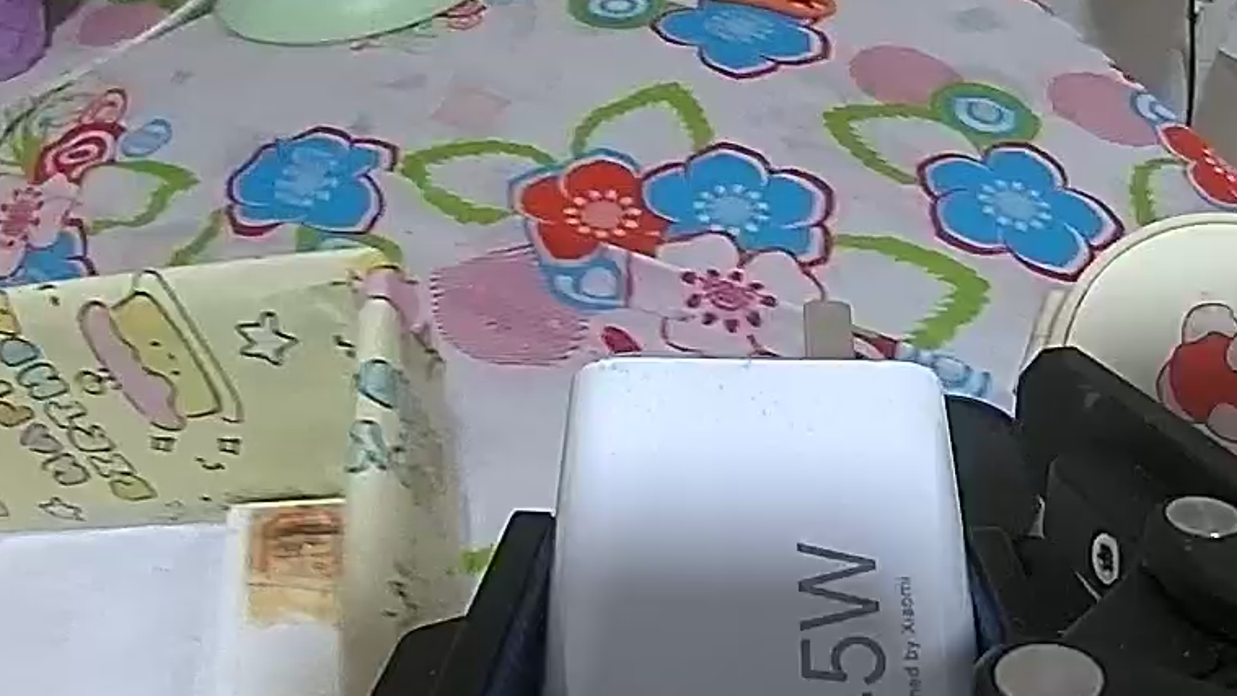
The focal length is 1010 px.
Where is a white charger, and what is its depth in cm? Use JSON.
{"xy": [760, 605], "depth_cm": 9.8}
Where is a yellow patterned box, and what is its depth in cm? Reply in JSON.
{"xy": [199, 392], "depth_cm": 21.8}
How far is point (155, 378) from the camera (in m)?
0.21
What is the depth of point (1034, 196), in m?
0.40
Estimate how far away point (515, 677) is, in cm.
8.8
